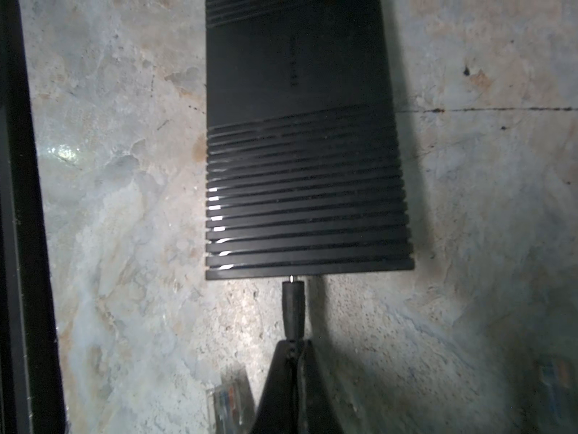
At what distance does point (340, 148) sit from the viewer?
81 millimetres

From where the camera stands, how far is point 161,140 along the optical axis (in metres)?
0.12

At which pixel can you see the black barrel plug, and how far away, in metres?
(292, 303), 0.090 metres

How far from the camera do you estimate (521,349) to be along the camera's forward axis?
0.08 m

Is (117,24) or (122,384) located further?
(117,24)

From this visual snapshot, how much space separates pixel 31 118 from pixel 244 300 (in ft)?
0.54

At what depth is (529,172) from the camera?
8.9 cm

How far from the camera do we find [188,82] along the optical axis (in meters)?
0.12

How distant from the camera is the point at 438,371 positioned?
0.09 metres

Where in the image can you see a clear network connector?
(229, 399)

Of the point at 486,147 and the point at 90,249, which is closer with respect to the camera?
the point at 486,147

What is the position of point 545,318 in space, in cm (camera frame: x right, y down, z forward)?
(9.0, 3.3, 8.4)

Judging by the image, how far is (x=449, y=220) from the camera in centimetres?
9.3

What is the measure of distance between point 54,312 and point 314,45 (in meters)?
0.17

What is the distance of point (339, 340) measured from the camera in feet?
0.32

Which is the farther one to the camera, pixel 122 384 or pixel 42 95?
pixel 42 95

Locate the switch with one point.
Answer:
(304, 149)

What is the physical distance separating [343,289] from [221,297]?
5.3 cm

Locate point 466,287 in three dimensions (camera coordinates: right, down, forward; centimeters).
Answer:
(6.6, 2.4, 9.0)

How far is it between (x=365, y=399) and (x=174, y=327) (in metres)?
0.08
